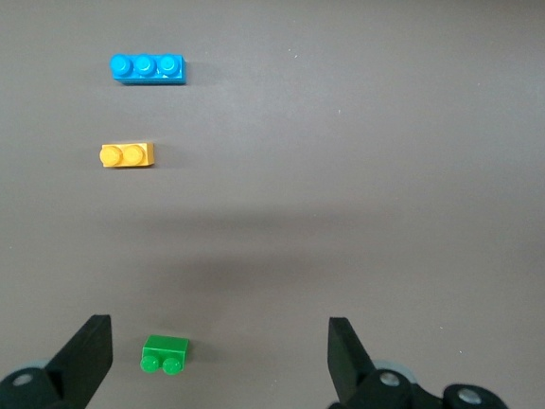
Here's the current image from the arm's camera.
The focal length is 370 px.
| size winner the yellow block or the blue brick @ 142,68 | The blue brick |
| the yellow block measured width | 3 cm |
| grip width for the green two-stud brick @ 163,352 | 6 cm |
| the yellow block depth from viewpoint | 50 cm |
